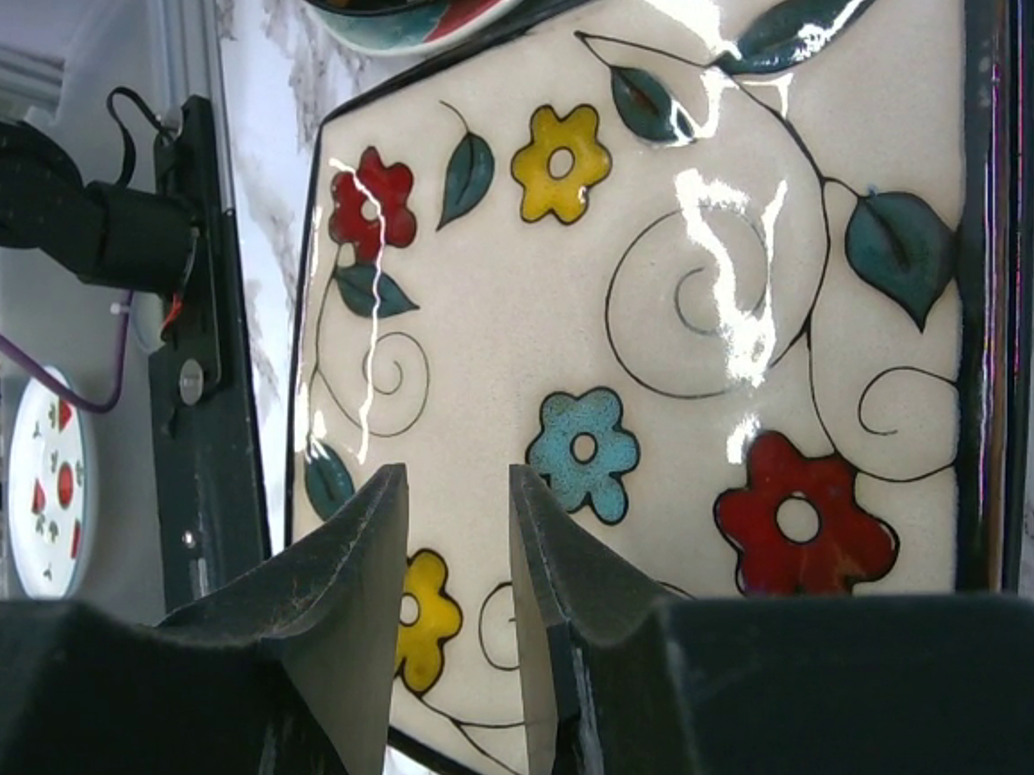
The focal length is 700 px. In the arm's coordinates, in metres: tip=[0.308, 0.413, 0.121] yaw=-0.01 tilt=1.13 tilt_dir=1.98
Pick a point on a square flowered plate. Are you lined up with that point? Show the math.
Square flowered plate: at (677, 247)
Where the gripper would land if lowered straight down: (584, 476)
Error right in the image ≈ 0.029 m
Error up in the image ≈ 0.055 m
Image right, in the arm's axes = (cos(yaw), sin(yaw)) = (cos(-0.01), sin(-0.01)) = (1.000, -0.010)
Image up, in the arm's axes = (-sin(yaw), cos(yaw)) = (0.010, 1.000)
Move = error right × image right + error up × image up = 0.029 × (1.000, -0.010) + 0.055 × (0.010, 1.000) = (0.030, 0.055) m
New position = tip + move = (0.308, 0.413) + (0.030, 0.055) = (0.338, 0.468) m
Length of the move = √(0.030² + 0.055²) = 0.063 m
Lined up (within 0.02 m)? 0.063 ≥ 0.02, so no
